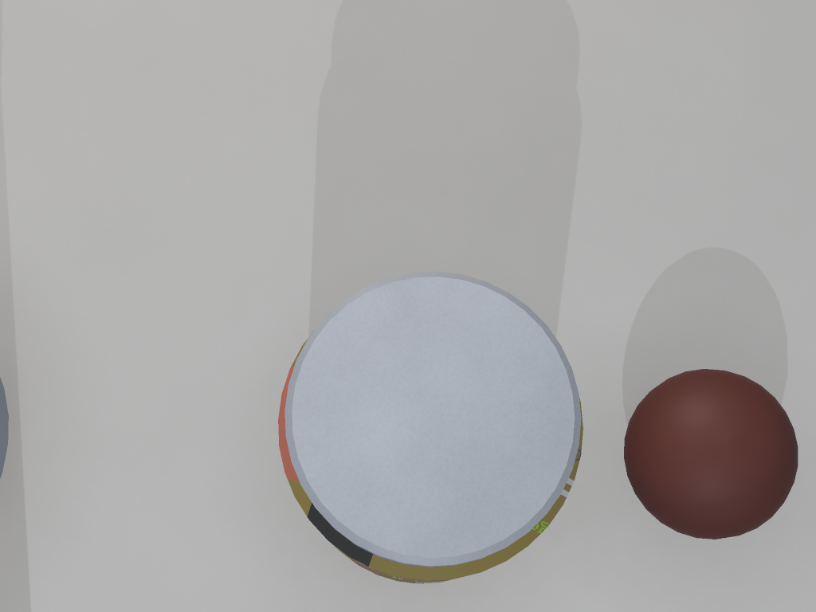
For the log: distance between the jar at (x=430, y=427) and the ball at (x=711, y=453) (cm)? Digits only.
11.0
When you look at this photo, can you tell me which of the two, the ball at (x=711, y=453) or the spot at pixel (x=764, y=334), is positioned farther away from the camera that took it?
spot at pixel (x=764, y=334)
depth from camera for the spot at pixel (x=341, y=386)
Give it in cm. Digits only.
31.0
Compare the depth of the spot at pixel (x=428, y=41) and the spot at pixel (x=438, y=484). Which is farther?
spot at pixel (x=428, y=41)
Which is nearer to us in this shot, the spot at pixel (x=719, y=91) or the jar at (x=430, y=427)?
jar at (x=430, y=427)
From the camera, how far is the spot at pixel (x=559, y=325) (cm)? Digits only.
43.8
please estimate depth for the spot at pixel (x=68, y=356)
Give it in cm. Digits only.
43.2
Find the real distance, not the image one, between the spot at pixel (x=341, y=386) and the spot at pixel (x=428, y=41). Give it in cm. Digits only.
19.9
